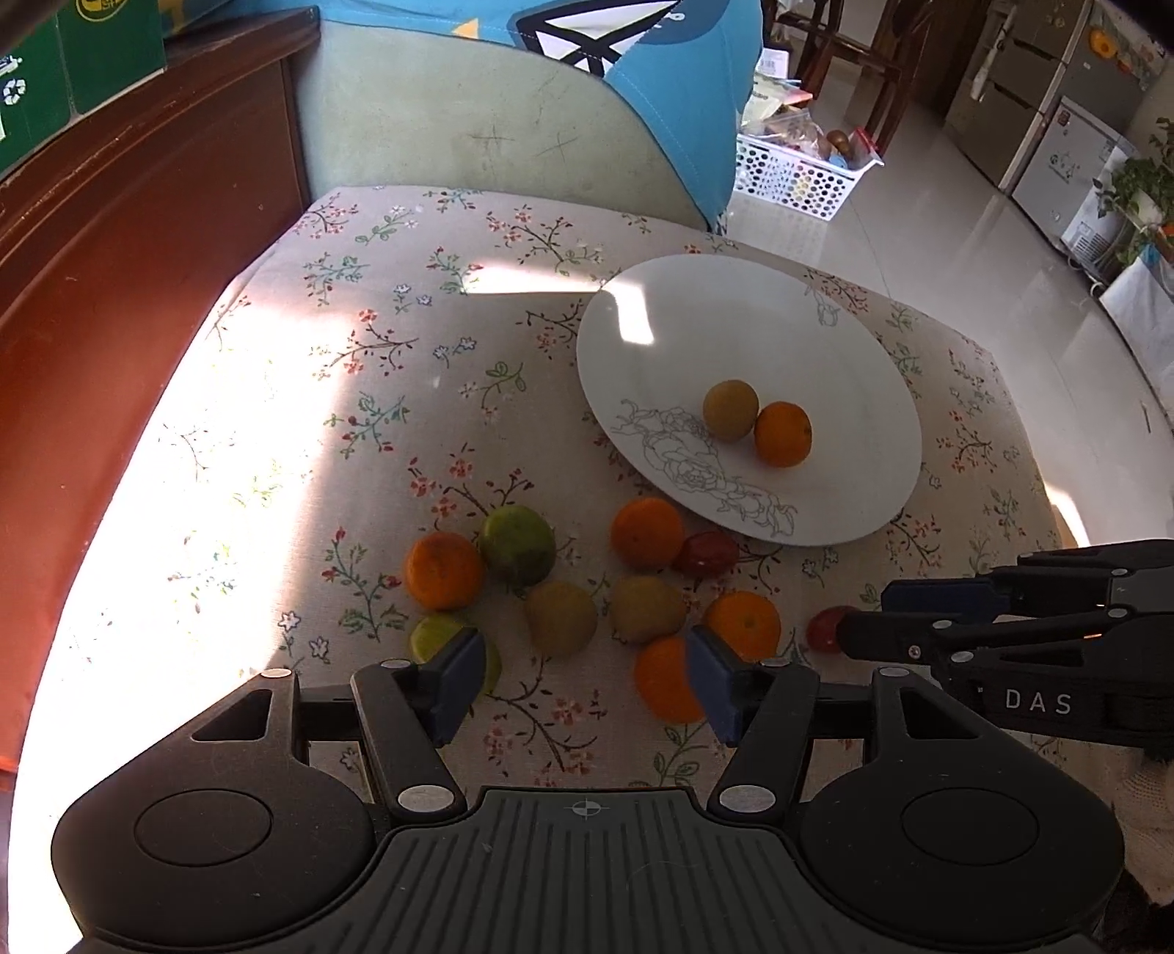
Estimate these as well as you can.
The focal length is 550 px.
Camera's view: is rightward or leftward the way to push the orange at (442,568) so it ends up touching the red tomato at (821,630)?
rightward
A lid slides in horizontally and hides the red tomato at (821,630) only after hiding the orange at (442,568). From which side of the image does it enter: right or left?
left
